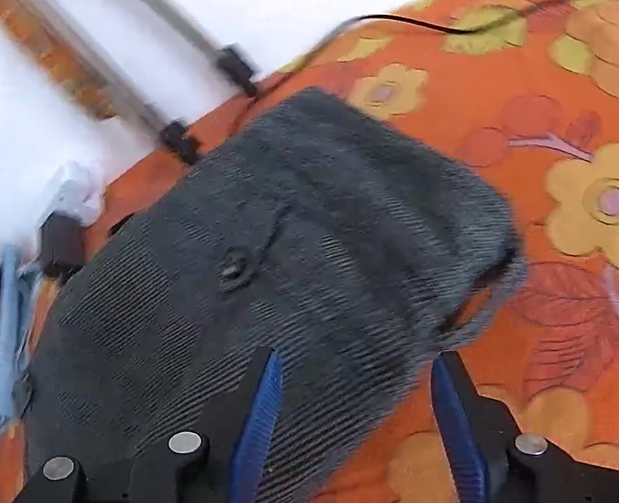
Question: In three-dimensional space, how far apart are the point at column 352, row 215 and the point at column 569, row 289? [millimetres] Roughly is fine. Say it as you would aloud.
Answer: one hundred one millimetres

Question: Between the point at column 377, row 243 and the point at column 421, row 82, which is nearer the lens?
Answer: the point at column 377, row 243

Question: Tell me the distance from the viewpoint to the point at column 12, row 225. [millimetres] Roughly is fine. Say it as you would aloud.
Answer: five hundred fifteen millimetres

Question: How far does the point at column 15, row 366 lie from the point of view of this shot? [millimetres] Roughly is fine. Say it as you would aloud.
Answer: three hundred ninety-six millimetres

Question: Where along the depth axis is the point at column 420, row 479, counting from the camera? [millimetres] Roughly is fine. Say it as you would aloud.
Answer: one hundred fifty-five millimetres

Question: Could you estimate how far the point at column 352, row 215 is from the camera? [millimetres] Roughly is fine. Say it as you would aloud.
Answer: one hundred eighty-nine millimetres

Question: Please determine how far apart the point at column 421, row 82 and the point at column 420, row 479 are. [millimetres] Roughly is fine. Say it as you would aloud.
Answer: two hundred forty millimetres

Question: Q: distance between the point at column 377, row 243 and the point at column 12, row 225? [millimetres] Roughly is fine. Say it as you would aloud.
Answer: five hundred seventy-three millimetres

